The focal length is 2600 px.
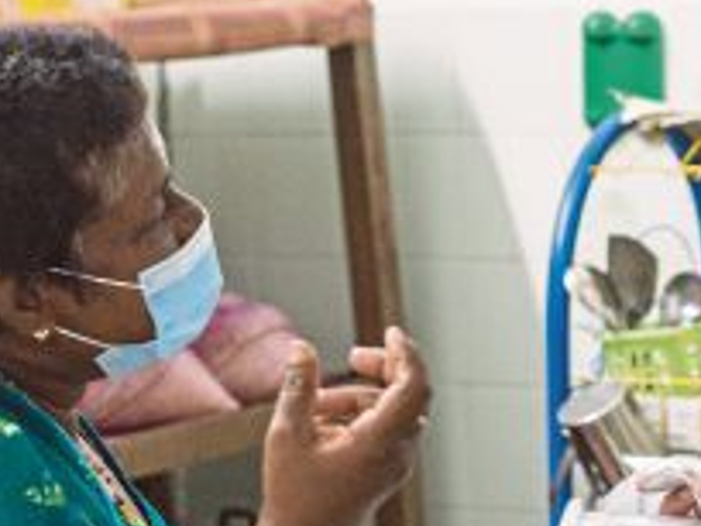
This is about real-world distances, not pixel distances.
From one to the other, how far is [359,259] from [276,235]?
33cm

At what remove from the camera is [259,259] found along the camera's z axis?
3961mm

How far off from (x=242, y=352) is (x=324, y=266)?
394mm

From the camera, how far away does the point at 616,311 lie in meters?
3.31

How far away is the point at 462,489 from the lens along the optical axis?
3776mm

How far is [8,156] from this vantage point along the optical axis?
1.75m

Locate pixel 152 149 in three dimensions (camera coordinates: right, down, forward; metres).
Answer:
(-0.14, -0.08, 1.85)

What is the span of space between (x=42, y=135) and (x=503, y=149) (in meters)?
1.98

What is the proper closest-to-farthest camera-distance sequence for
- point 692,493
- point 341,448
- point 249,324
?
point 341,448 → point 692,493 → point 249,324

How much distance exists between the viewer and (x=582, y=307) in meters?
3.43

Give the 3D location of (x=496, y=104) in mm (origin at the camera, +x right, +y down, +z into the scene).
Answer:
(207, -224, 3689)

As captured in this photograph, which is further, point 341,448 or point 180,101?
point 180,101

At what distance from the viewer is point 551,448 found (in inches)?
128

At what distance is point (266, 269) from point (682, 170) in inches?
39.8

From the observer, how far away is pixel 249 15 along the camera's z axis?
348 cm

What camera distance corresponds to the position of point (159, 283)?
1843mm

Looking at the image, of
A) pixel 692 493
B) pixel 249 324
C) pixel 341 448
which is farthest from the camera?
pixel 249 324

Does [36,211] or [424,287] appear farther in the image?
[424,287]

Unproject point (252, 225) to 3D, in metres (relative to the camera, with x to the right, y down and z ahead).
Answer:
(-0.15, -0.06, 3.97)

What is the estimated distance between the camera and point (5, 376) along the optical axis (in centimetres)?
181

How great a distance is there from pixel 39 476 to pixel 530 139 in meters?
2.04

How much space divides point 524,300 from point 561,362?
532mm
